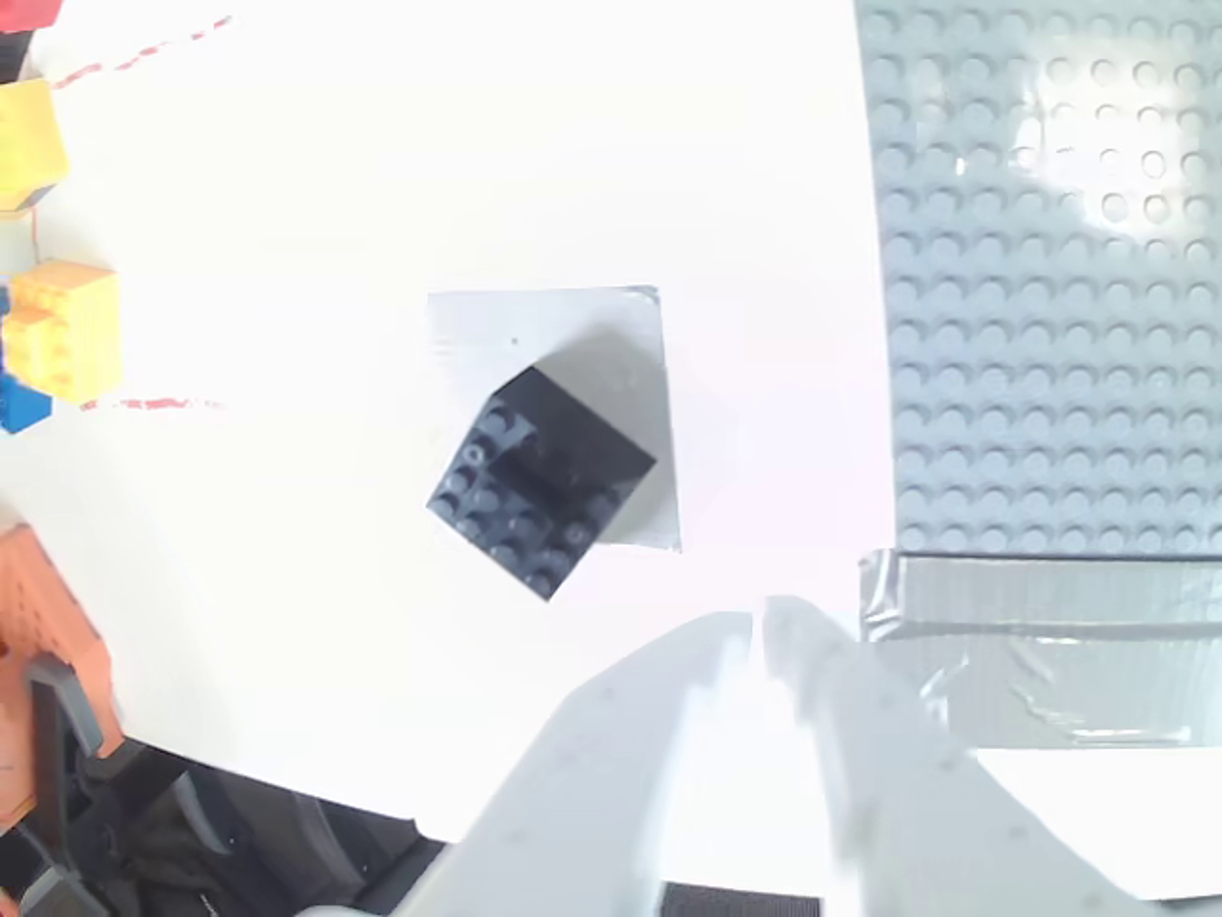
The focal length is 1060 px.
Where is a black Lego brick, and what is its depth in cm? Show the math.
Location: (541, 476)
Edges: (480, 549), (589, 409)
Size in pixels = sqrt((589 - 480)^2 + (549 - 409)^2) = 177 px
Real size: about 3.6 cm
Depth = focal length * real size / size in pixels = 1060 * 3.6 / 177 = 21.6 cm
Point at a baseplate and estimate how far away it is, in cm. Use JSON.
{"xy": [1045, 134], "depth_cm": 16.7}
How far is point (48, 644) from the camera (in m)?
0.290
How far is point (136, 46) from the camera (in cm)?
21.7
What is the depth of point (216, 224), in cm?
22.7
